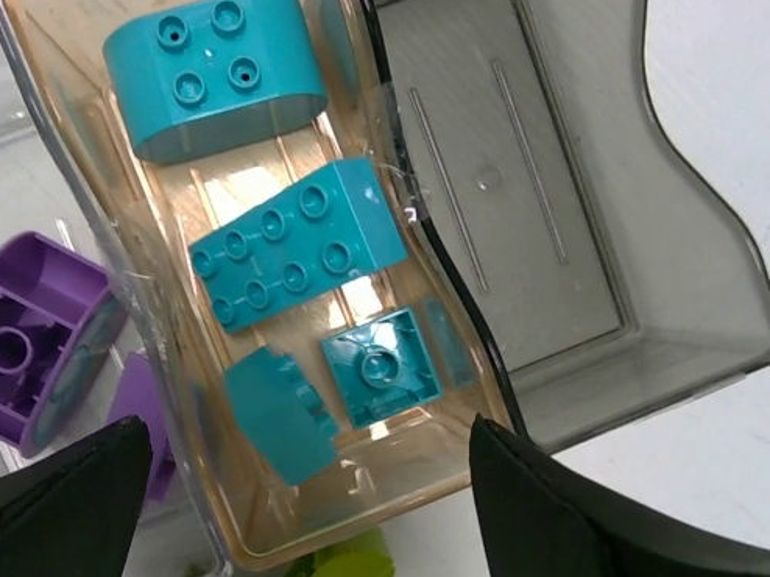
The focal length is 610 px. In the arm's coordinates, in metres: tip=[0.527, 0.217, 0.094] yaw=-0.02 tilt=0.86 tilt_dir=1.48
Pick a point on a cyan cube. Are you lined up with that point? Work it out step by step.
Cyan cube: pixel (217, 74)
Where the gripper would land if it went straight down: (303, 413)
Offset right in the picture ≈ -0.026 m
Offset up in the picture ≈ 0.098 m
Picture right, in the arm's axes = (cos(yaw), sin(yaw)) = (cos(-0.02), sin(-0.02)) = (1.000, -0.020)
Picture up, in the arm's axes = (-sin(yaw), cos(yaw)) = (0.020, 1.000)
Move = offset right × picture right + offset up × picture up = -0.026 × (1.000, -0.020) + 0.098 × (0.020, 1.000) = (-0.024, 0.099) m
Target = tip + move = (0.527, 0.217) + (-0.024, 0.099) = (0.503, 0.316) m
Distance to move = √((-0.024)² + 0.099²) = 0.102 m
Lined up (within 0.02 m)? 0.102 ≥ 0.02, so no
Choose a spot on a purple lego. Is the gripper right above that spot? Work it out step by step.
Purple lego: pixel (41, 318)
Where the gripper would land if it went straight down: (303, 413)
Offset right in the picture ≈ -0.077 m
Offset up in the picture ≈ 0.027 m
Picture right, in the arm's axes = (cos(yaw), sin(yaw)) = (cos(-0.02), sin(-0.02)) = (1.000, -0.020)
Picture up, in the arm's axes = (-sin(yaw), cos(yaw)) = (0.020, 1.000)
Move = offset right × picture right + offset up × picture up = -0.077 × (1.000, -0.020) + 0.027 × (0.020, 1.000) = (-0.076, 0.029) m
Target = tip + move = (0.527, 0.217) + (-0.076, 0.029) = (0.451, 0.246) m
Distance to move = √((-0.076)² + 0.029²) = 0.081 m
Lined up (within 0.02 m)? 0.081 ≥ 0.02, so no
